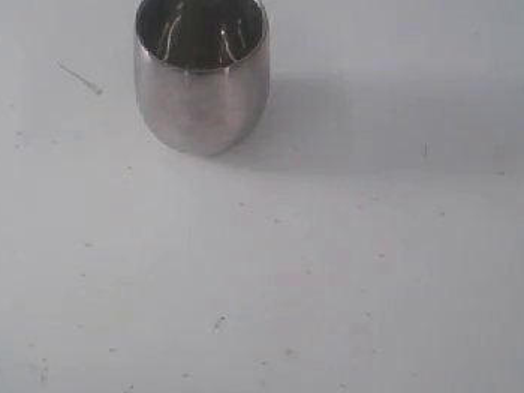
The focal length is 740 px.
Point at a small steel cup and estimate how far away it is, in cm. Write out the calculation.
Position in the image: (189, 86)
Endpoints: (135, 65), (268, 65)
Apparent size = 268 - 135 = 133 px
Real size: about 6.9 cm
Depth = focal length * real size / apparent size = 740 * 6.9 / 133 = 38.4 cm
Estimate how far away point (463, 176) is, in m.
0.408
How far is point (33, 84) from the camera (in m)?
0.467
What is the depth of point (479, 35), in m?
0.452
